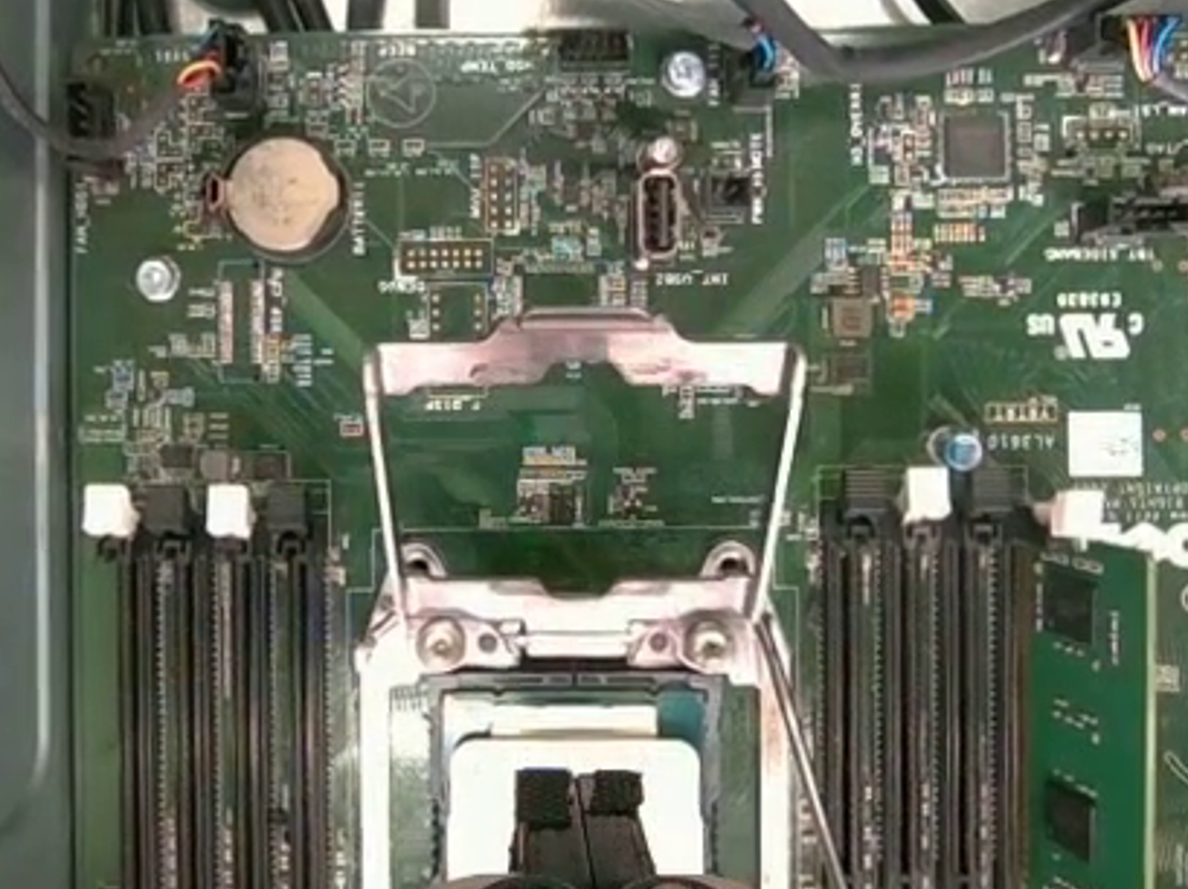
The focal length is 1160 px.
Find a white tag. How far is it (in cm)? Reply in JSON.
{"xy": [1105, 443], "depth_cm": 20.2}
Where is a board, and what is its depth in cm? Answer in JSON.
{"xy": [460, 132], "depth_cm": 20.6}
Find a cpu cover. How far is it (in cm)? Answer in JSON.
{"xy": [498, 358], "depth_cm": 20.0}
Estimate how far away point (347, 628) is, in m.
0.20
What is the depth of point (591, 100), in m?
0.21
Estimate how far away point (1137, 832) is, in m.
0.17
